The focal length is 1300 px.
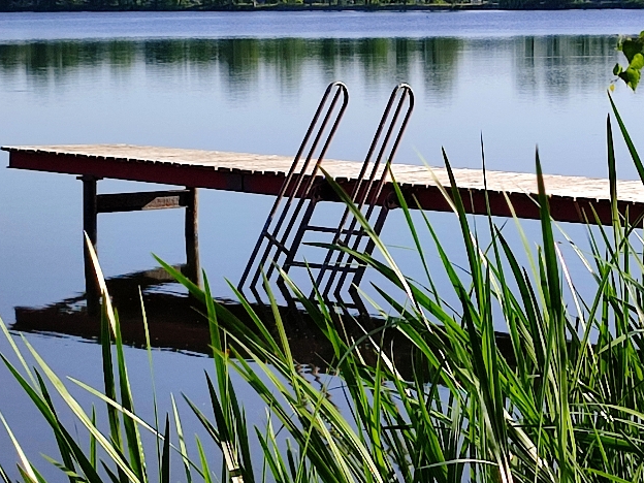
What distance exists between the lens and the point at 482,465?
1619 millimetres

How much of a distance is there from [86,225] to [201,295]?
11888mm

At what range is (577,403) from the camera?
1829mm

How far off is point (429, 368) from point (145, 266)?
1163 centimetres

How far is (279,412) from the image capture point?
1.50 meters

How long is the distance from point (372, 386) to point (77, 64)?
4836 cm

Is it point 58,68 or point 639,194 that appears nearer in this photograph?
point 639,194

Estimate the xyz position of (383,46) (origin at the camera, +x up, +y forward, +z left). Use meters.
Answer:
(8.92, 59.56, -2.82)

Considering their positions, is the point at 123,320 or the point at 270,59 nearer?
the point at 123,320

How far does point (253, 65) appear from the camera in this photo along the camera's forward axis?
46.8 meters

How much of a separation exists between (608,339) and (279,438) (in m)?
3.66

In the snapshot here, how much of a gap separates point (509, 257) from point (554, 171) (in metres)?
17.9

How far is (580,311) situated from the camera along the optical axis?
2.05m

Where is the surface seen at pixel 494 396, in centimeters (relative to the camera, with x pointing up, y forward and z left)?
(-16, 130, -17)

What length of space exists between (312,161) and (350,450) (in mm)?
11459

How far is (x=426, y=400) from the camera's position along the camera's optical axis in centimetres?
169

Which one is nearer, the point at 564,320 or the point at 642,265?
the point at 564,320

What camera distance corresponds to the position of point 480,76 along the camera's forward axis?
128 feet

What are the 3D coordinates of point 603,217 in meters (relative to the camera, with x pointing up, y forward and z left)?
(0.18, 9.60, -2.11)

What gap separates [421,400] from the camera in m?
1.61

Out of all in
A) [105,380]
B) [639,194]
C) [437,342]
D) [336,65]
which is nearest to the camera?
[105,380]

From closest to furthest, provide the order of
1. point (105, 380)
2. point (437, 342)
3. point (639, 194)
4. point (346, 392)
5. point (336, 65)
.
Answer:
point (105, 380) < point (346, 392) < point (437, 342) < point (639, 194) < point (336, 65)

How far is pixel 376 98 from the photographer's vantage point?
103ft
